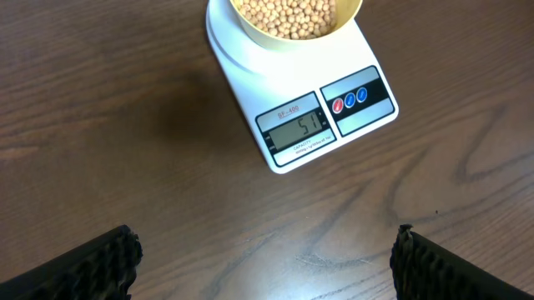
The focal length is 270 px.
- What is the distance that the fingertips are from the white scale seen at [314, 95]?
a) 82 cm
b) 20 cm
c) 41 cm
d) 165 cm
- b
